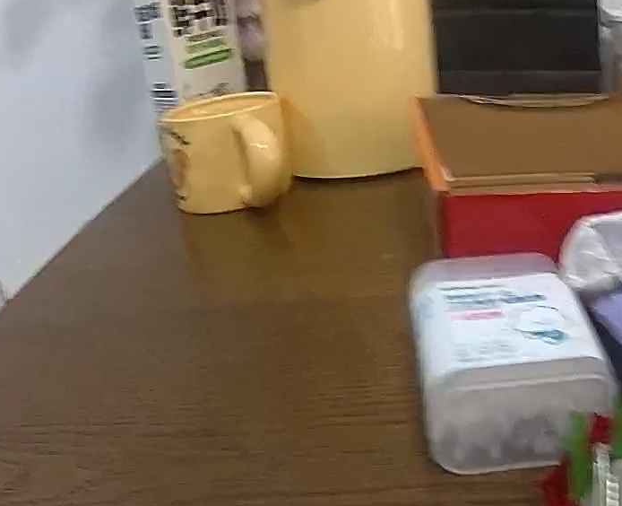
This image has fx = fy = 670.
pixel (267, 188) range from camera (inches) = 18.5
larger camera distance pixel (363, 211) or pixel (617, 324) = pixel (363, 211)
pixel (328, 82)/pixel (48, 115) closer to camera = pixel (328, 82)
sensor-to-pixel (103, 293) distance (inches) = 16.1
